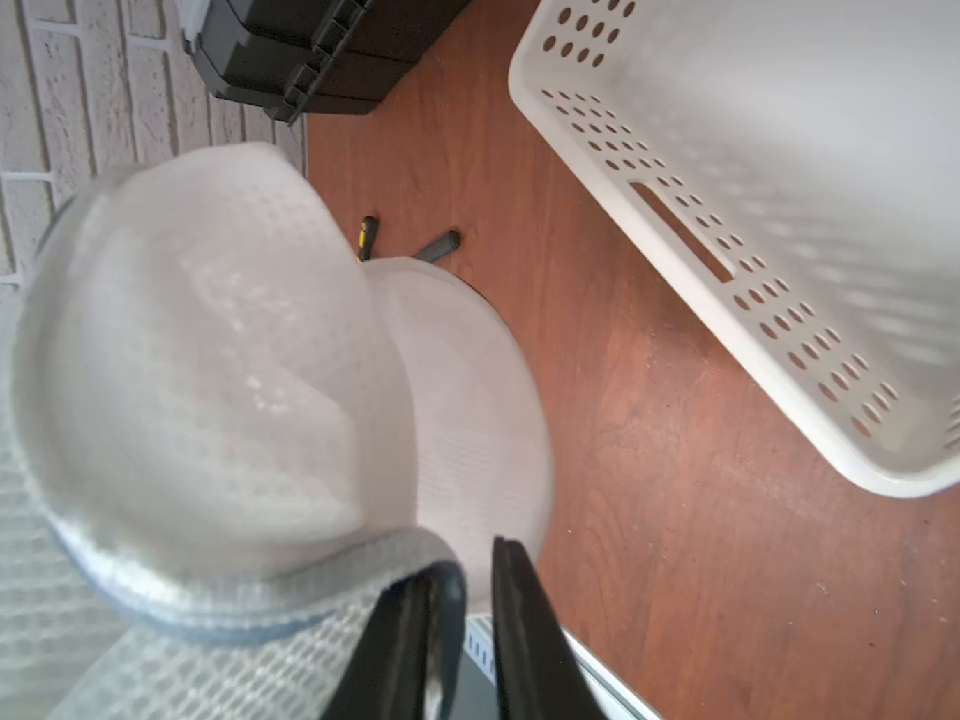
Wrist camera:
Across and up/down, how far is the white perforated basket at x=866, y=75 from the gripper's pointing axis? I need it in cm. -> The gripper should go 18.1cm right and 7.9cm up.
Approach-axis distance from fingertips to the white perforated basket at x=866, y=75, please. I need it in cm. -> 17.3cm in the pointing direction.
